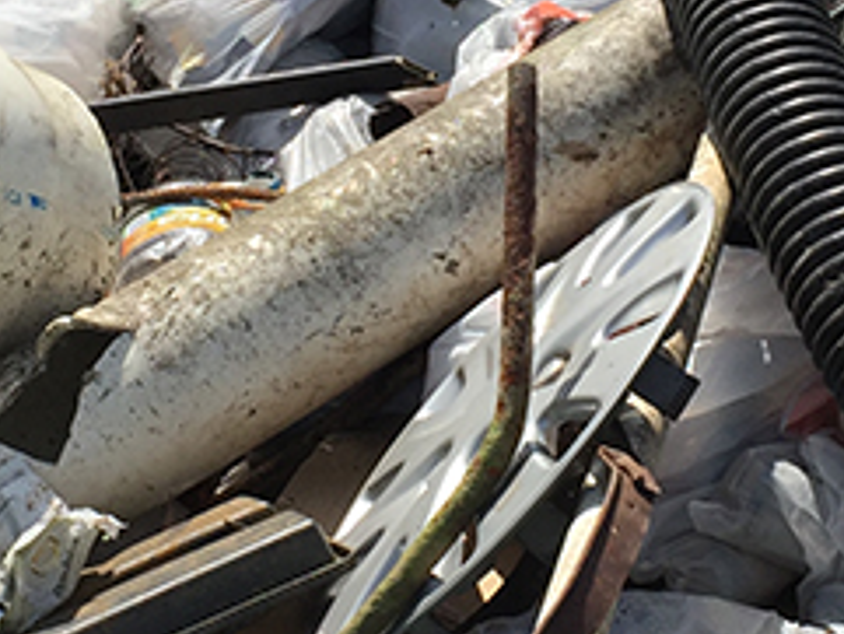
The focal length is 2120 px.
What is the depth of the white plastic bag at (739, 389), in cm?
287.5
